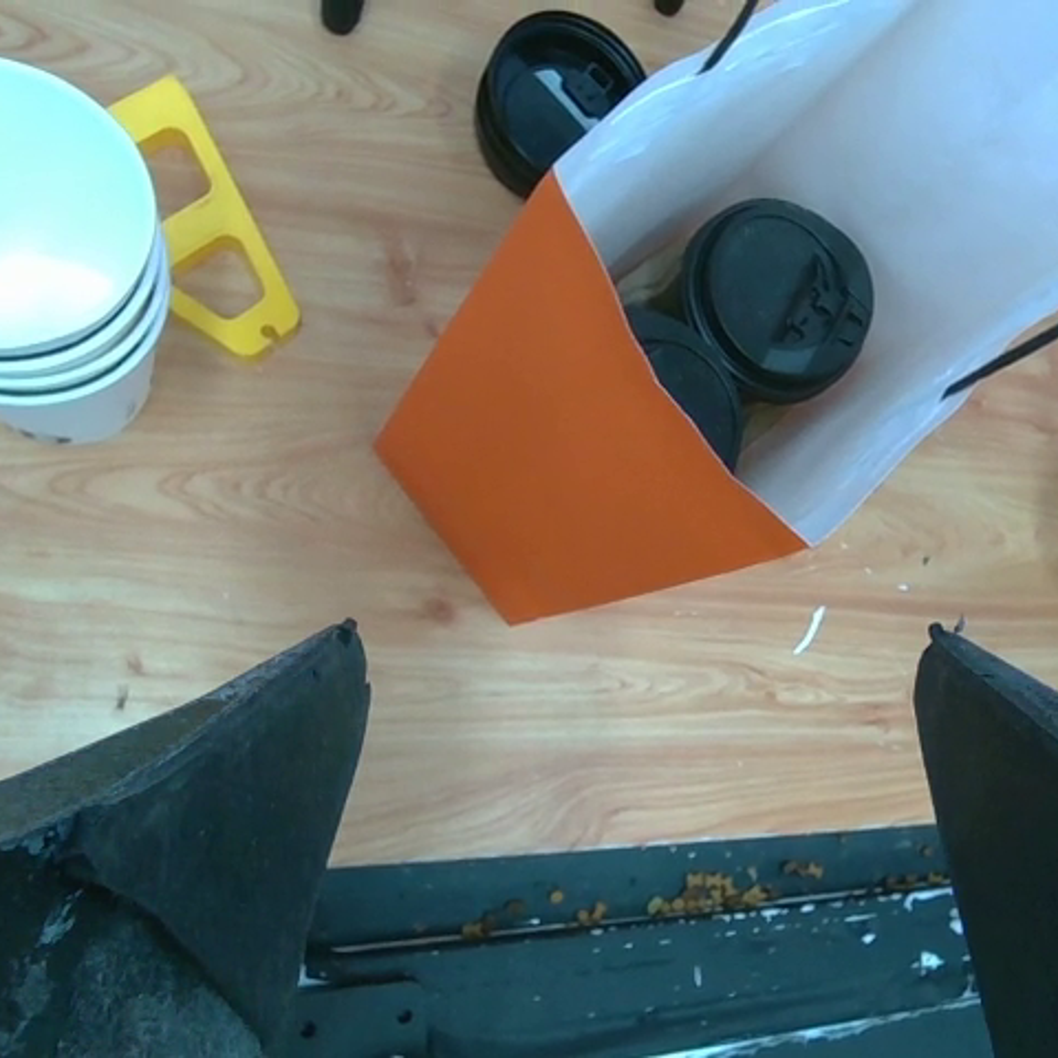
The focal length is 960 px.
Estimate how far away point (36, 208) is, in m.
0.33
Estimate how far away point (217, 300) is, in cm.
43.8
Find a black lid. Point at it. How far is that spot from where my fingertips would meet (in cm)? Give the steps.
Where the fingertips would meet: pixel (640, 650), depth ≈ 14.9 cm
Black lid: pixel (688, 364), depth ≈ 37.9 cm
Ahead = object depth - fingertip depth = 37.9 - 14.9 = 23.0 cm
Right of the fingertips ≈ 1.7 cm
Down from the fingertips ≈ -8.6 cm
Total distance = √(ahead² + right² + down²) = √(23.0² + 1.7² + (-8.6)²) = 24.6 cm
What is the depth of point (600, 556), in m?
0.32
